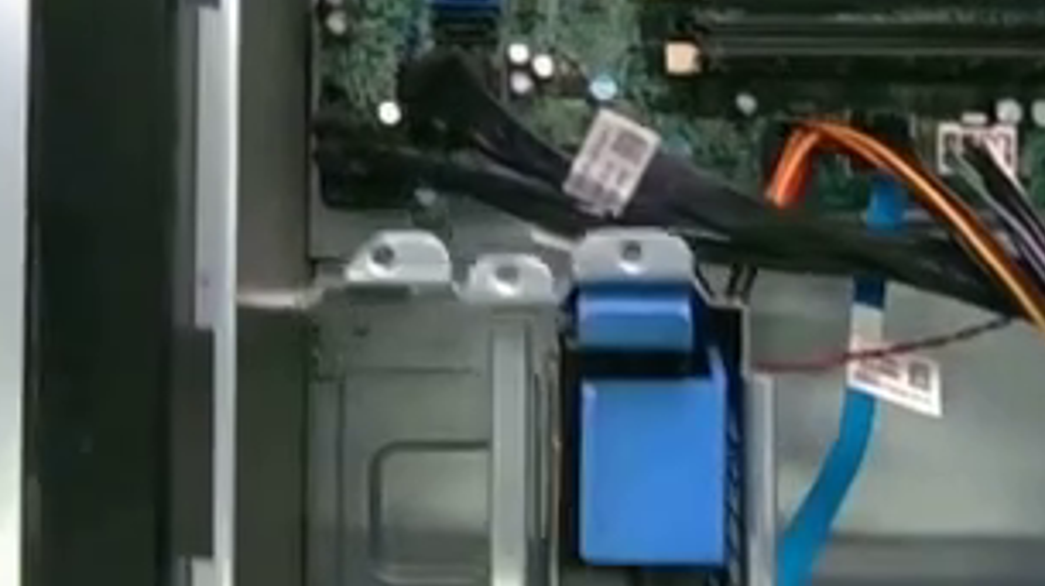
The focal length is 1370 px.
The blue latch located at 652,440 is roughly 0.9 inches across.
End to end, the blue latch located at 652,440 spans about 1.6 inches.
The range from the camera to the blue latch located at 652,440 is 7.8 inches.
